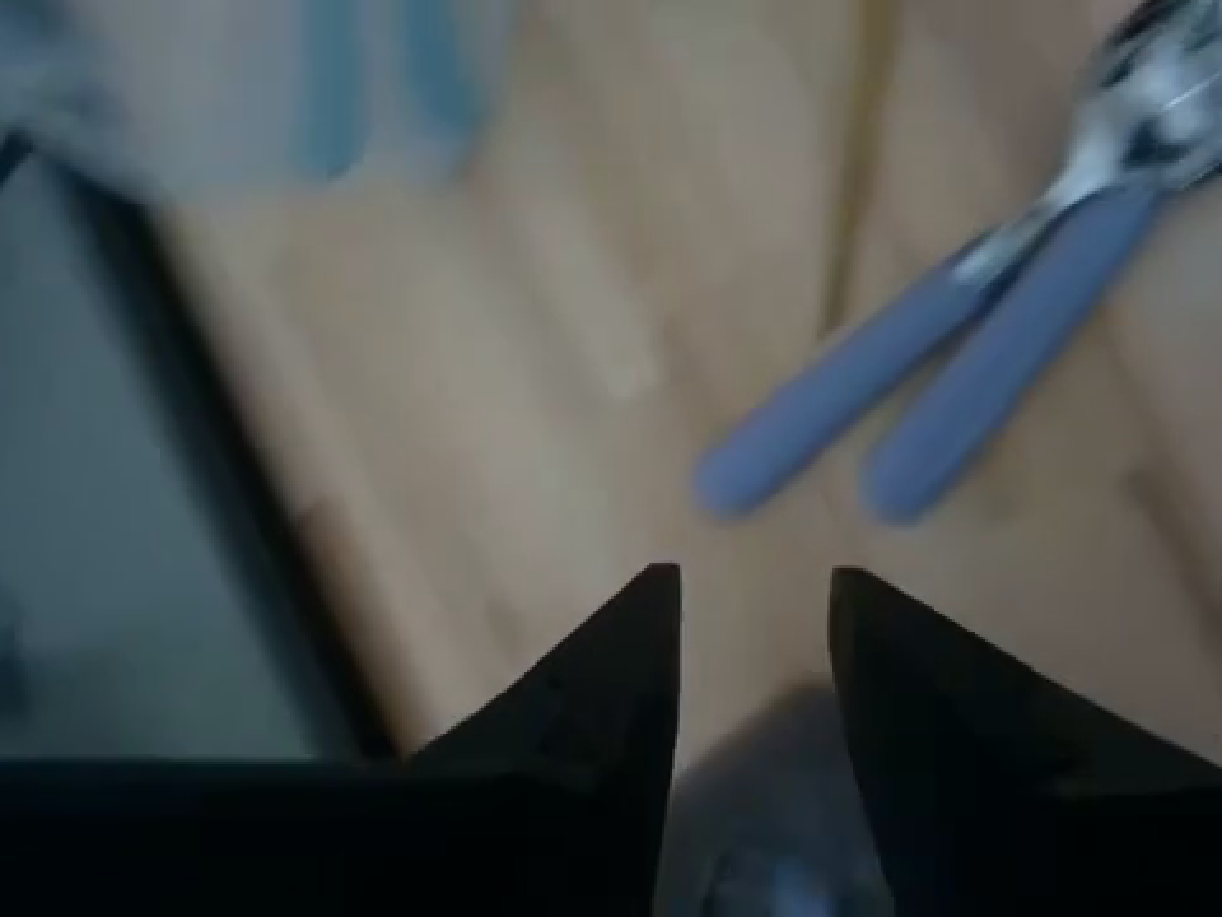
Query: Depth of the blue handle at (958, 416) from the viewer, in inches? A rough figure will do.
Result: Close to 7 inches.
